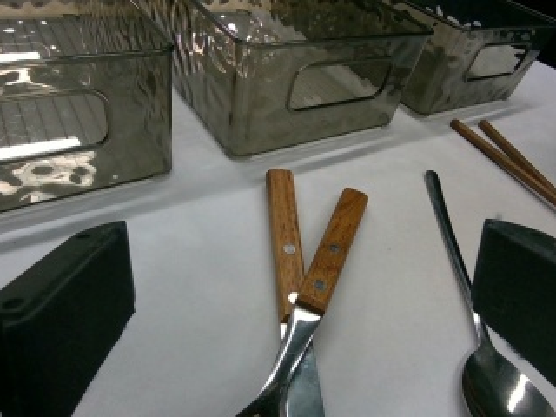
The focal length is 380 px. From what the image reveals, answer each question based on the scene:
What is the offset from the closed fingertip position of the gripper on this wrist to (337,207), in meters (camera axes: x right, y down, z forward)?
(0.026, -0.008, 0.099)

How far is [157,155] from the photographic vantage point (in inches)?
8.25

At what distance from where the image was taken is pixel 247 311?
0.169 meters

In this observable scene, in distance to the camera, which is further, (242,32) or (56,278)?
(242,32)

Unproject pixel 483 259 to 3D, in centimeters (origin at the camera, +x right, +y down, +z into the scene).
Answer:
(4.5, 1.1, 8.3)

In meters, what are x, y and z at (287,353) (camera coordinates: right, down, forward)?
(0.004, 0.059, 0.152)

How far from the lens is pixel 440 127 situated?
0.327 metres

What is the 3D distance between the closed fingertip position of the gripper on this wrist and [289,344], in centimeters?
6.2

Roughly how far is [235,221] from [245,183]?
0.110 feet

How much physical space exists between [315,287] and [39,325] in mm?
120

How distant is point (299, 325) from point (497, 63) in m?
0.314

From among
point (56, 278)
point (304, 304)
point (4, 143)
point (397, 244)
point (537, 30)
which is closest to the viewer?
point (56, 278)

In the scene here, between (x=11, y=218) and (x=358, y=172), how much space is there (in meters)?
0.204

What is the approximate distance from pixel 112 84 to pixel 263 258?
108mm

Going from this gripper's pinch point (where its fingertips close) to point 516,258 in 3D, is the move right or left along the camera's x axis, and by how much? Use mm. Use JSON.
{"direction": "right", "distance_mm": 39}

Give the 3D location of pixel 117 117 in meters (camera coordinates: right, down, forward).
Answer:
(-0.077, -0.044, 0.180)

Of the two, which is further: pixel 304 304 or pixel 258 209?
pixel 258 209

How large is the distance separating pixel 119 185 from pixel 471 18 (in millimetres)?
411

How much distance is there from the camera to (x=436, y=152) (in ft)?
0.978

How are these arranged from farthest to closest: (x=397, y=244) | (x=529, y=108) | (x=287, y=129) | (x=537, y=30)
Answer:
(x=529, y=108), (x=537, y=30), (x=287, y=129), (x=397, y=244)

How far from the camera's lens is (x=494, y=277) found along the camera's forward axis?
0.263 feet

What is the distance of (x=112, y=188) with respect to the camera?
0.684 feet

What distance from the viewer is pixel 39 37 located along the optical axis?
0.320 metres

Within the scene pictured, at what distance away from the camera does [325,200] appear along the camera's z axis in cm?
23.3

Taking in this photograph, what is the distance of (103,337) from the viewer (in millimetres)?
72

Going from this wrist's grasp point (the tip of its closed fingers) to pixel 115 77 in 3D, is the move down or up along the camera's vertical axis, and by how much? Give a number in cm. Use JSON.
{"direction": "up", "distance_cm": 6.6}

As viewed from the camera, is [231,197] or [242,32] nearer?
[231,197]
